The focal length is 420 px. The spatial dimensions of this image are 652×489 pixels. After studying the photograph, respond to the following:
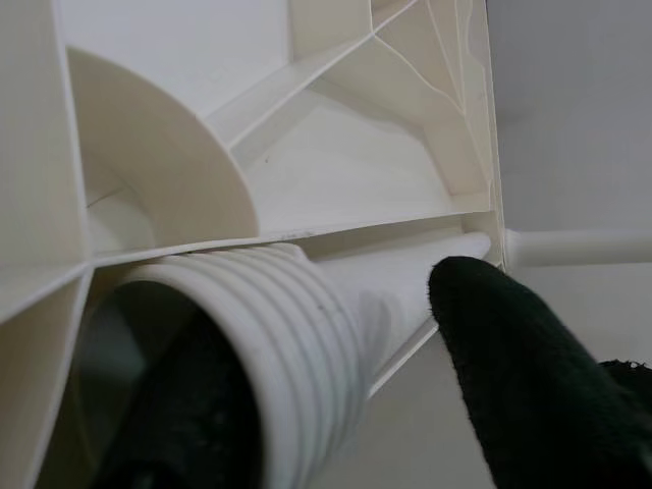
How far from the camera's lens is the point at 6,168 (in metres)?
0.070

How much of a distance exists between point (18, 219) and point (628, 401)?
96 mm

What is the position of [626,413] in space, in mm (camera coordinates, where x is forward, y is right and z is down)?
(56, 40, 23)

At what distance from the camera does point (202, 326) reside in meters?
0.061

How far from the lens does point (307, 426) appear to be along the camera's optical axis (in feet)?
0.208

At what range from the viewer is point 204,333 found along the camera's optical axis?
6.0 cm

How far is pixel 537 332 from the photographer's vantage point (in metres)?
0.065

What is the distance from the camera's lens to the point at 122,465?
0.189 ft

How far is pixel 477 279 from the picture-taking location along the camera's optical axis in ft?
0.269

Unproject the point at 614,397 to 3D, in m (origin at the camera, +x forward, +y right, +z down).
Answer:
(0.057, 0.039, 0.021)

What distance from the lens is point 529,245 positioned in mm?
397

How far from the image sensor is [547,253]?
396 millimetres

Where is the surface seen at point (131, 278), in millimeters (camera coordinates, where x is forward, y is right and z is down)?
(64, -31, 5)
